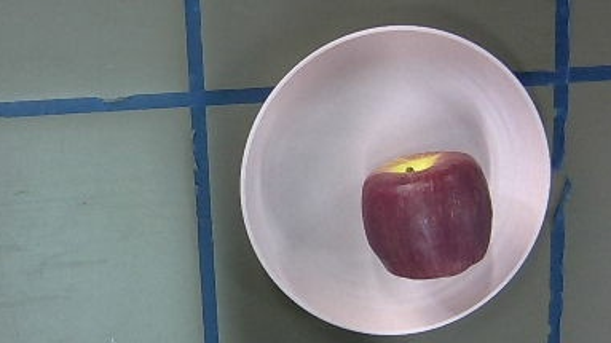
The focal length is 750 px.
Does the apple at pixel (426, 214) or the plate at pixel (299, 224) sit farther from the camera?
The plate
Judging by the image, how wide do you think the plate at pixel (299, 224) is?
19.4 centimeters
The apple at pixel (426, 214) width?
7.3 centimeters
